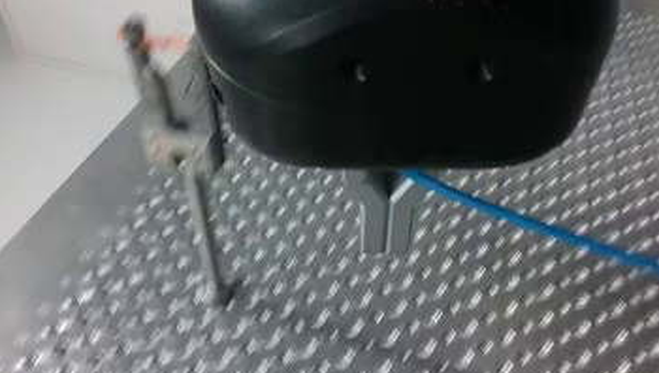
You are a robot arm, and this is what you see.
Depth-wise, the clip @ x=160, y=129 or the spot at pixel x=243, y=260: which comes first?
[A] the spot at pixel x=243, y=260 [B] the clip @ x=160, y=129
B
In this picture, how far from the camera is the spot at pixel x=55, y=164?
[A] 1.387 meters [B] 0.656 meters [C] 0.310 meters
A
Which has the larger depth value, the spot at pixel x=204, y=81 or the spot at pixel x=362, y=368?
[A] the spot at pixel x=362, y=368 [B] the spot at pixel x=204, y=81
A
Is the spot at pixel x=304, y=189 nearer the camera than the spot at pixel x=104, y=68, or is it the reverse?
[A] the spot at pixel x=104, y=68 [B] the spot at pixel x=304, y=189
B
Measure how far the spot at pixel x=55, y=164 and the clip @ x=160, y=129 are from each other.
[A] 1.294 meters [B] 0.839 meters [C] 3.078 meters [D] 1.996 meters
A
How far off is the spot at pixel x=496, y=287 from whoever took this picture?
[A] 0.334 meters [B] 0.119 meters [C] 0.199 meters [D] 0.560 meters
A
